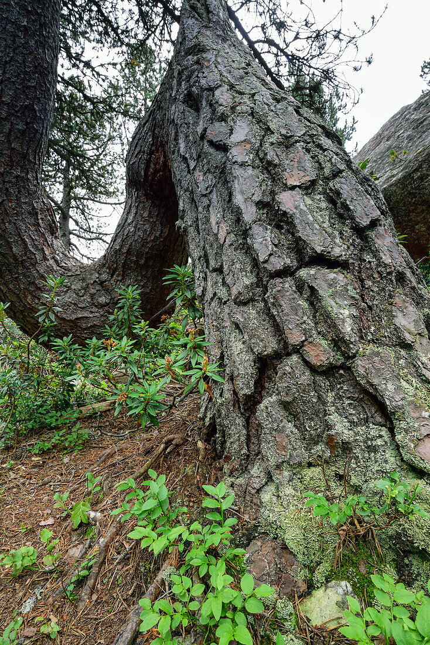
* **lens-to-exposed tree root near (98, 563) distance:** 72.8 centimeters
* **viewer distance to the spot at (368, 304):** 62.4 centimeters
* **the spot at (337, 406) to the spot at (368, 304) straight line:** 18.9 centimeters
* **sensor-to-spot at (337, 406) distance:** 58.6 centimeters
